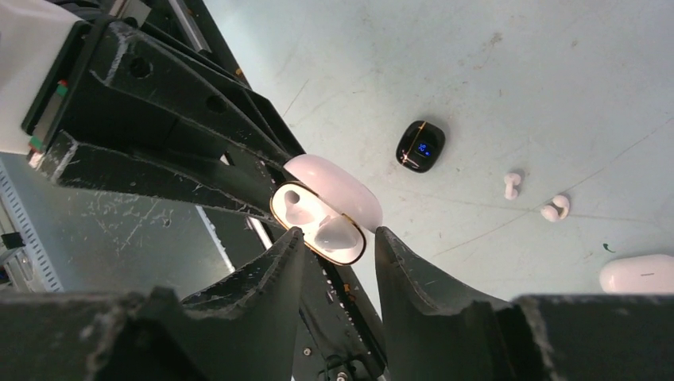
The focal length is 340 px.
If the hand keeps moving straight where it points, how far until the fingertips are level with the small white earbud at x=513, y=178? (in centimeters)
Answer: Roughly 14.7 cm ahead of the tips.
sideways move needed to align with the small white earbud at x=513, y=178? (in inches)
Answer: Probably 7.0 in to the right.
